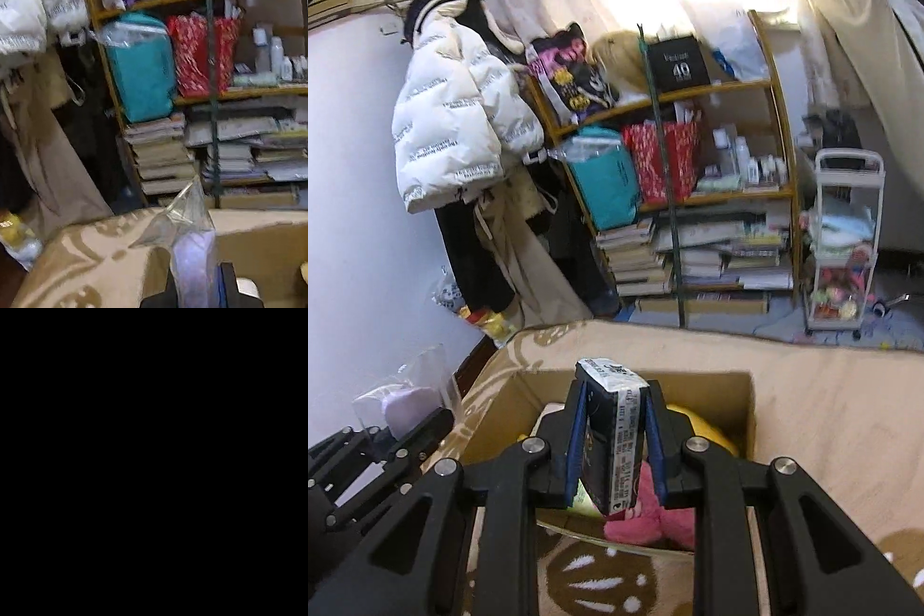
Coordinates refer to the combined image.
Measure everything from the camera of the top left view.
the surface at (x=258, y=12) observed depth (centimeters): 98.7
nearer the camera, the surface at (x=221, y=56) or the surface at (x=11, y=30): surface at (x=11, y=30)
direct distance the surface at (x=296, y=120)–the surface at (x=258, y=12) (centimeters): 43.8
